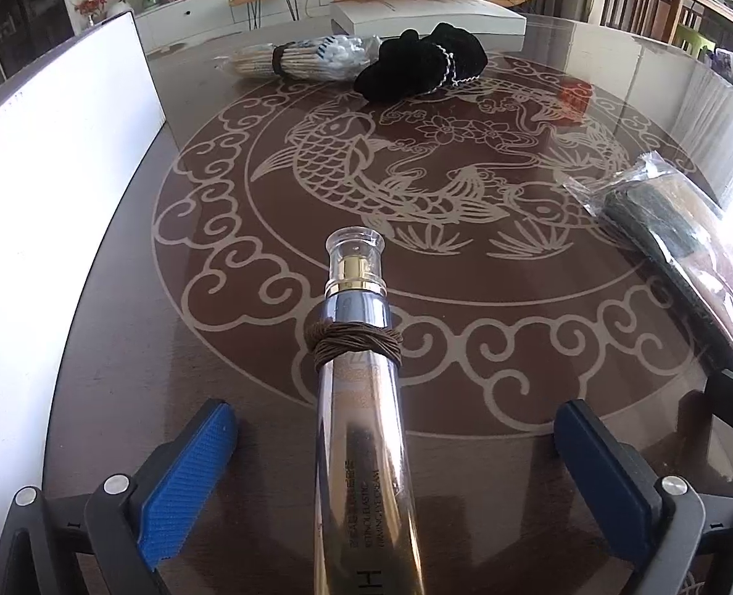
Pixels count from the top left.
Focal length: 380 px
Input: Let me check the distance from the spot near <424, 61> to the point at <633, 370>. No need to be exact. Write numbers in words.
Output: Twenty-one centimetres
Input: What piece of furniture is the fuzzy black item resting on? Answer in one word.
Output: Table
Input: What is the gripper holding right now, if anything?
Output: Nothing, its jaws are open
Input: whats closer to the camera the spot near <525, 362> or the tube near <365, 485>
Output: The tube
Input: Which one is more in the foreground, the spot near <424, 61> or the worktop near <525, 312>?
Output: The worktop
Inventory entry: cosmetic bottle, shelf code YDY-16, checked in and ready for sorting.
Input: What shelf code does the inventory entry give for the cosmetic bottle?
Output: YDY-16
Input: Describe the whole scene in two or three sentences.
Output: A shiny metallic bottle with a clear cap and a dark band wound around its neck is in the foreground, on a dark glossy table decorated with fish, flowers and swirls. Further back are a clear plastic bag of thin sticks, a fuzzy black item and a white box-like or book-like object. A plastic-wrapped item is on the right, and a plain white panel stands on the left.
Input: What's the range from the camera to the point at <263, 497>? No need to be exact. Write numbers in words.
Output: Ten centimetres
